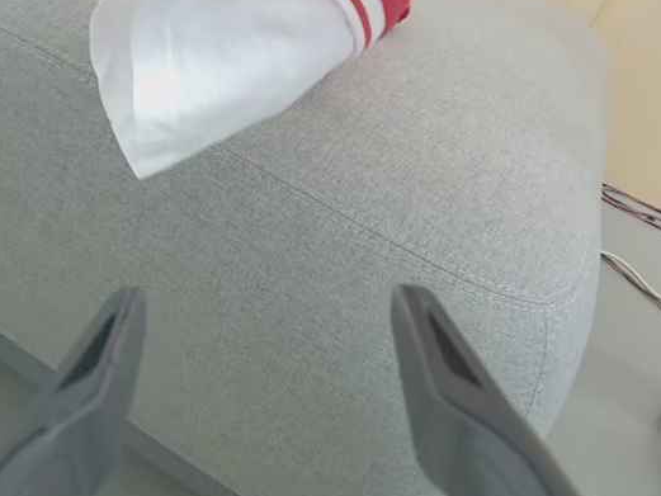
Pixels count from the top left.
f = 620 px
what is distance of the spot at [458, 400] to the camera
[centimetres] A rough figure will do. Approx. 10 centimetres
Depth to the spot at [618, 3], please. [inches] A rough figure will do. Approx. 53 inches
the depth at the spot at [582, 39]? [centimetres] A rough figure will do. Approx. 97 centimetres
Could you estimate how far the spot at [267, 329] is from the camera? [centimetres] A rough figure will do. Approx. 38 centimetres
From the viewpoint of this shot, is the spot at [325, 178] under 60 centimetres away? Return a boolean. True
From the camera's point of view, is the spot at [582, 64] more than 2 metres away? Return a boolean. False
